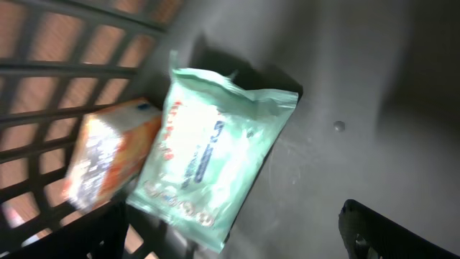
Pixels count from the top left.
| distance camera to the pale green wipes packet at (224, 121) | 5.4 in. |
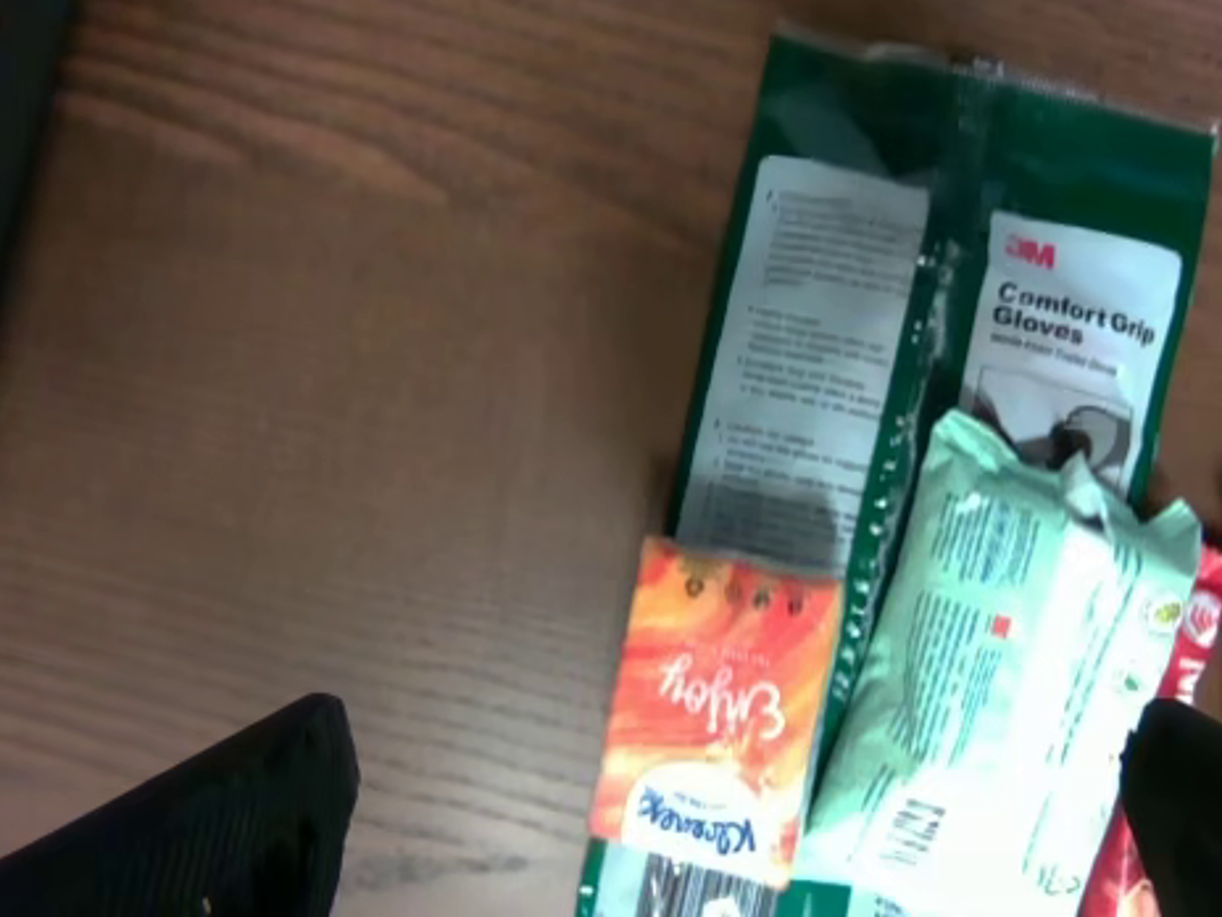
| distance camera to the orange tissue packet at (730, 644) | 8.0 in. |
